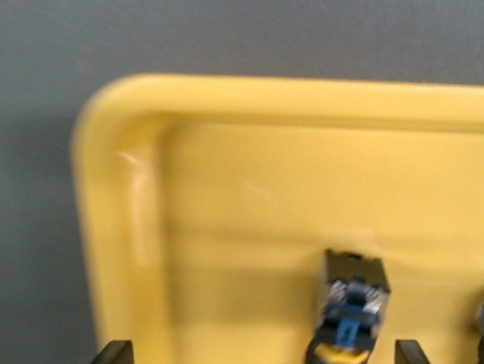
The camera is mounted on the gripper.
### What distance separates the yellow tray at x=374, y=174 from the camera?
21 cm.

### how far away is pixel x=48, y=203 from the camera in this shot
24 cm.

### depth from camera for pixel x=57, y=280
26 cm.

### Camera distance of pixel x=238, y=259?
24 cm.

### what depth is pixel x=373, y=31 at
20 cm.

